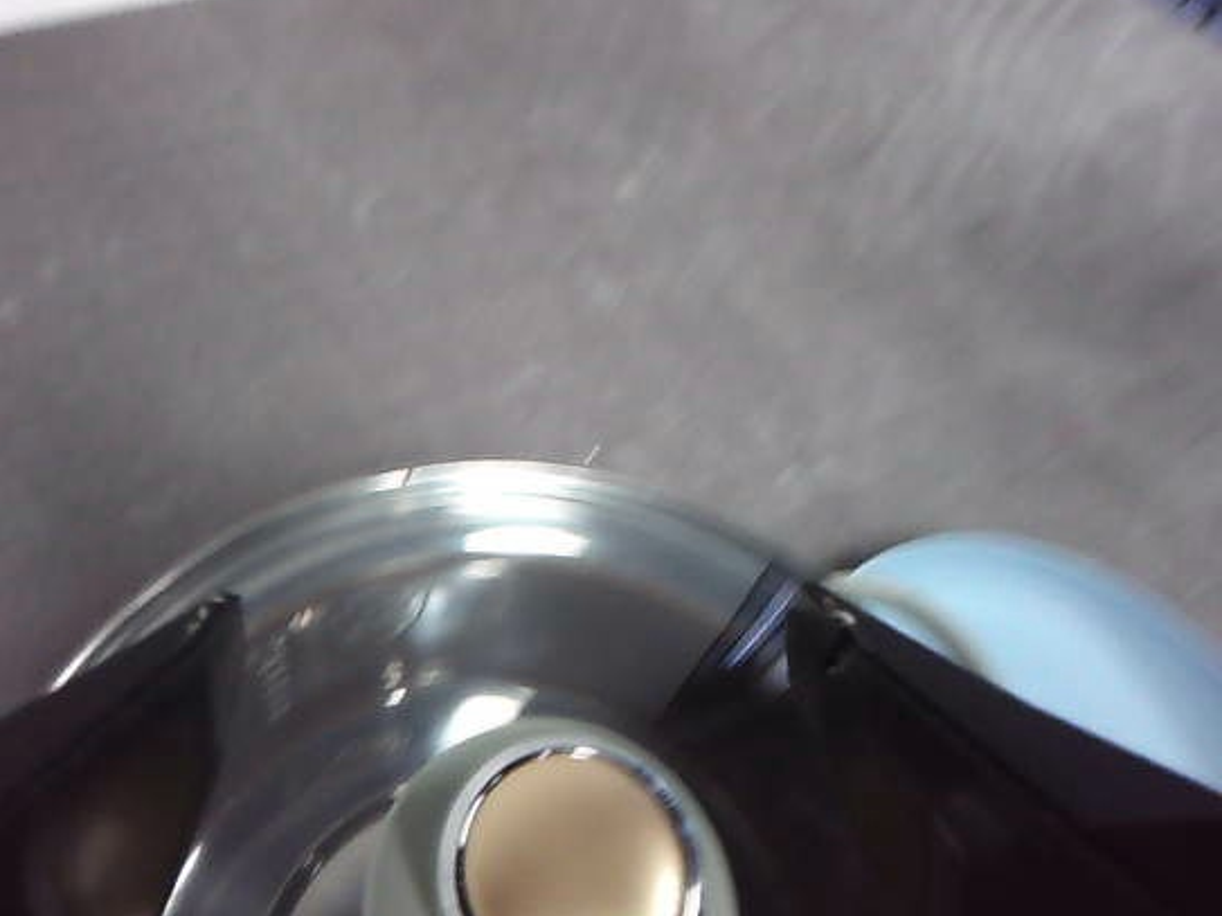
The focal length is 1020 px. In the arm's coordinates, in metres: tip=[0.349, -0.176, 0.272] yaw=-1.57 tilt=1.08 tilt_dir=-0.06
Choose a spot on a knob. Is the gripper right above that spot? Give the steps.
Knob: at (570, 865)
Spot straight below the gripper: (483, 797)
Gap right in the image ≈ 0.014 m
Gap up in the image ≈ -0.011 m
Image right, in the arm's axes = (cos(yaw), sin(yaw)) = (cos(-1.57), sin(-1.57)) = (0.001, -1.000)
Image up, in the arm's axes = (-sin(yaw), cos(yaw)) = (1.000, 0.001)
Move = gap right · image right + gap up · image up = 0.014 · (0.001, -1.000) + (-0.011) · (1.000, 0.001) = (-0.011, -0.014) m
Target = tip + move = (0.349, -0.176) + (-0.011, -0.014) = (0.338, -0.190) m
Length of the move = √((-0.011)² + (-0.014)²) = 0.018 m
Lined up (within 0.02 m)? 0.018 < 0.02, so yes
